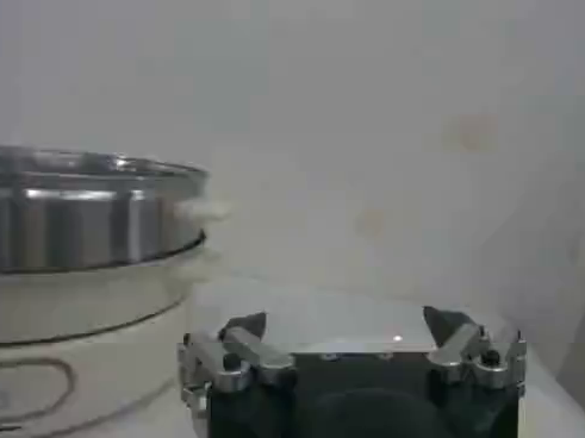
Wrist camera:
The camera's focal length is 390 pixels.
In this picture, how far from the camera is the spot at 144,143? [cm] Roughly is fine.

Approximately 78 cm.

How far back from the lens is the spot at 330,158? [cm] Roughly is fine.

The camera is 73 cm from the spot at 330,158.

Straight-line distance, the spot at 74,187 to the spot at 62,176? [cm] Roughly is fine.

It's about 1 cm.

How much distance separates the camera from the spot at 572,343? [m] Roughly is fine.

Somewhere near 0.72 m.

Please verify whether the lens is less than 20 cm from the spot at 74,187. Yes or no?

No.

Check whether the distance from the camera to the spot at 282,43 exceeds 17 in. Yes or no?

Yes.

